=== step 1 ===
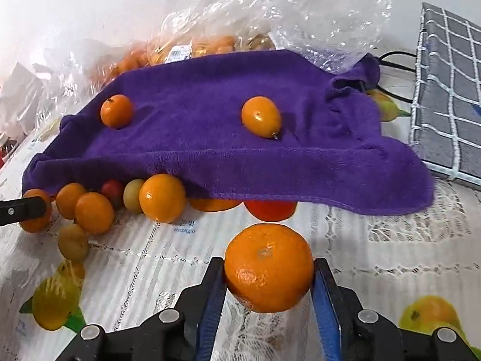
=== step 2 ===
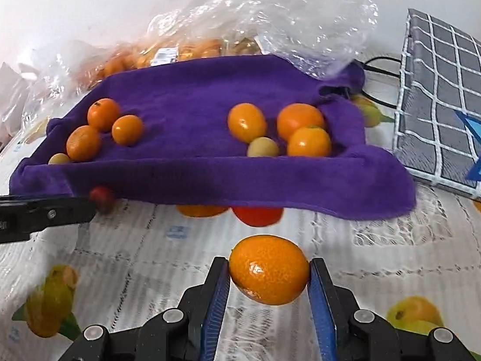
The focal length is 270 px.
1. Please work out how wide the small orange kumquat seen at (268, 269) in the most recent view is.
~0.034 m
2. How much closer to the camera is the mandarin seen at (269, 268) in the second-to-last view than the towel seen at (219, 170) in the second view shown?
0.077 m
